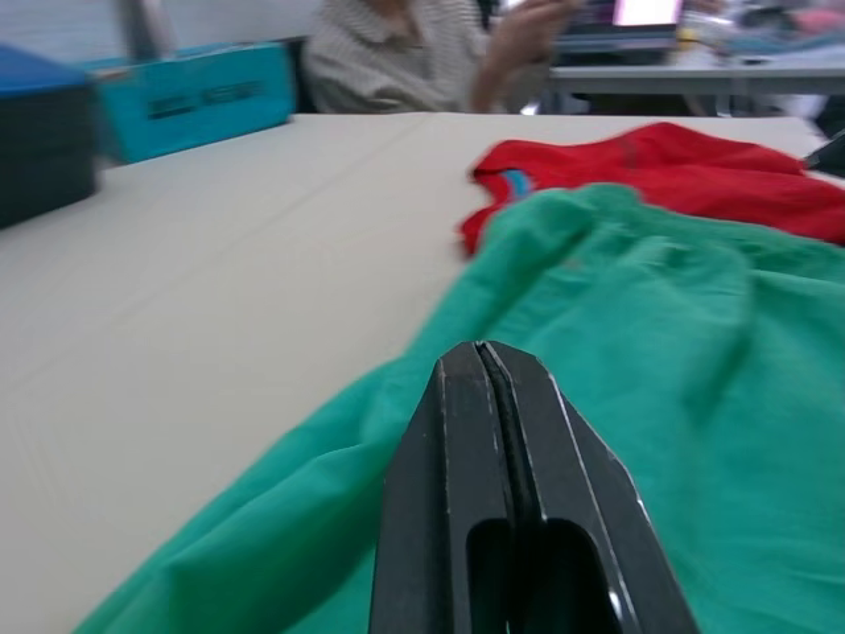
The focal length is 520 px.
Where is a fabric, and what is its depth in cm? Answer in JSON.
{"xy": [362, 69], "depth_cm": 87.8}
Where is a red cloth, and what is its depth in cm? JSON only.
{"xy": [741, 177], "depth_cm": 31.3}
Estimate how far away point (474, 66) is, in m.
0.912
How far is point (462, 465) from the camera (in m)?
0.062
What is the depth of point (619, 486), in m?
0.062
